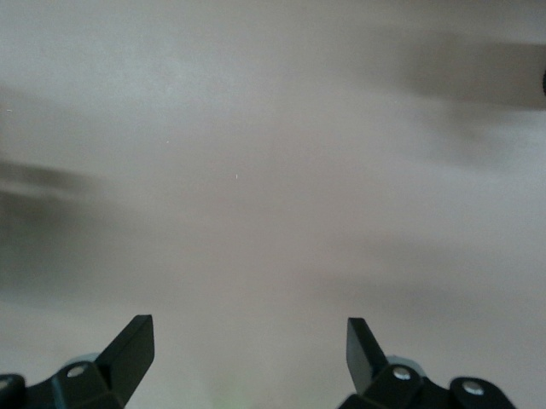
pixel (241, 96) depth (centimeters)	54
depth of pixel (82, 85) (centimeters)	55
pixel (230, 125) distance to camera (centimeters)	55
